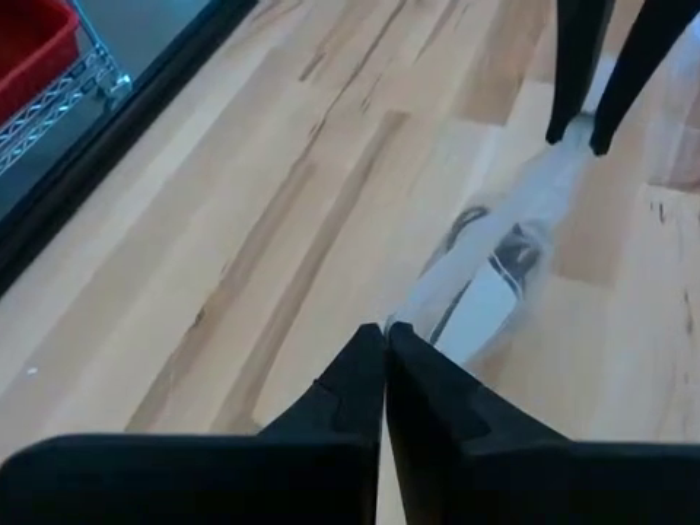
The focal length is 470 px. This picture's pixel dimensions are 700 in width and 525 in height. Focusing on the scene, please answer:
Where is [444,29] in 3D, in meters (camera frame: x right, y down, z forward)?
(0.081, -0.200, 0.408)

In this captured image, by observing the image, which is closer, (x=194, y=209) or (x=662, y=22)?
(x=662, y=22)

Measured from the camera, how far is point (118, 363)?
275 millimetres

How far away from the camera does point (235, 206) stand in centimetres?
33.0

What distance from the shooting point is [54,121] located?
54.99 inches

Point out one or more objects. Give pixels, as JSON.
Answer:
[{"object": "clear bag", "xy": [489, 270]}]

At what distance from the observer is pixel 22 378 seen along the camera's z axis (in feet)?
0.912

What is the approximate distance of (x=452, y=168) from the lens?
1.058 feet

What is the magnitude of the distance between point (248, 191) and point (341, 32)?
0.631 feet

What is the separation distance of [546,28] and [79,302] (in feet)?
1.351

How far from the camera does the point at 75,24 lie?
4.446ft

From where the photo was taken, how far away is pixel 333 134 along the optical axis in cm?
35.6

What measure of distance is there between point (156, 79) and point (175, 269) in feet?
0.638

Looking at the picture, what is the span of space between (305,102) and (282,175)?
79 millimetres

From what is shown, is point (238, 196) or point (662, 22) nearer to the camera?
point (662, 22)

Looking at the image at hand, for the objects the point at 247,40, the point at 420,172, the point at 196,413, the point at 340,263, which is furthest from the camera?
the point at 247,40

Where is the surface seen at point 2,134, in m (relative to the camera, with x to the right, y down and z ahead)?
(-0.948, -0.348, 1.253)

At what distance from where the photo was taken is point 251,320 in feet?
0.916
